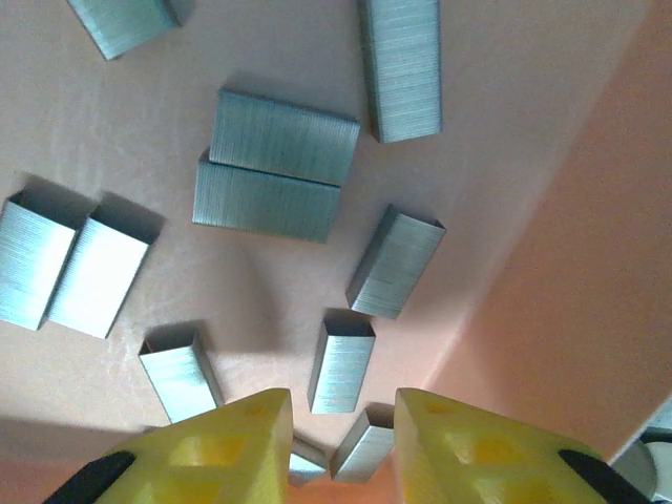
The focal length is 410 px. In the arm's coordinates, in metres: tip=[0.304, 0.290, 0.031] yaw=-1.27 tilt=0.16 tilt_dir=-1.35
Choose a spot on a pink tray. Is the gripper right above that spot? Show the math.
Pink tray: pixel (546, 315)
Going straight down, the gripper lands at: (335, 370)
Gap right in the picture ≈ 0.045 m
Gap up in the picture ≈ 0.020 m
Picture right, in the arm's axes = (cos(yaw), sin(yaw)) = (cos(-1.27), sin(-1.27)) = (0.296, -0.955)
Picture up, in the arm's axes = (-sin(yaw), cos(yaw)) = (0.955, 0.296)
Move = gap right × picture right + gap up × picture up = 0.045 × (0.296, -0.955) + 0.020 × (0.955, 0.296) = (0.032, -0.037) m
Target = tip + move = (0.304, 0.290) + (0.032, -0.037) = (0.336, 0.253) m
Length of the move = √(0.032² + (-0.037)²) = 0.049 m
Lined up (within 0.02 m)? 0.049 ≥ 0.02, so no
